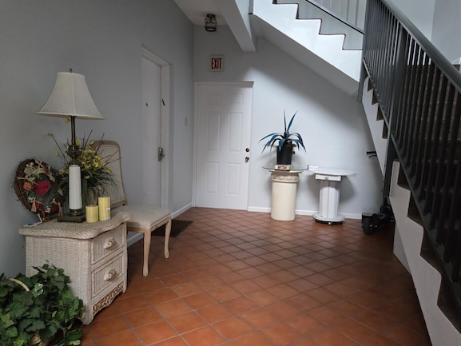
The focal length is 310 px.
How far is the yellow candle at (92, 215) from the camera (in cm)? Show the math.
Edge pixels: (91, 205), (91, 223)
Real size ≈ 11.4 cm
Size in pixels = 223 − 205 = 18 px
Distance from the camera = focal length × real size / size in pixels = 310 × 11.4 / 18 = 196.3 cm
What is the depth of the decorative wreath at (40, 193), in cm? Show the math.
Edge pixels: (40, 160), (40, 220)
Real size ≈ 36.2 cm
Size in pixels = 220 − 160 = 60 px
Distance from the camera = focal length × real size / size in pixels = 310 × 36.2 / 60 = 187.0 cm
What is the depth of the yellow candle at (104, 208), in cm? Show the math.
Edge pixels: (103, 196), (105, 221)
Real size ≈ 15.9 cm
Size in pixels = √((105 − 103)² + (221 − 196)²) = 25 px
Distance from the camera = focal length × real size / size in pixels = 310 × 15.9 / 25 = 197.2 cm
